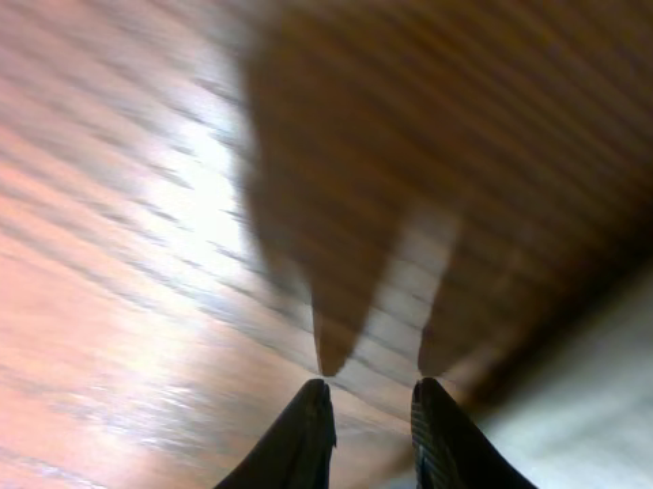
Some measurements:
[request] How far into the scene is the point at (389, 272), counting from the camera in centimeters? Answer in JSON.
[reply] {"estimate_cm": 8.7}
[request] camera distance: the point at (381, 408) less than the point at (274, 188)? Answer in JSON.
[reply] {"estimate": false}
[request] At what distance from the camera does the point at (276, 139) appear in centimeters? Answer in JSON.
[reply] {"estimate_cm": 7.5}
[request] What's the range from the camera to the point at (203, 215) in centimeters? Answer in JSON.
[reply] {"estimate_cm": 8.4}
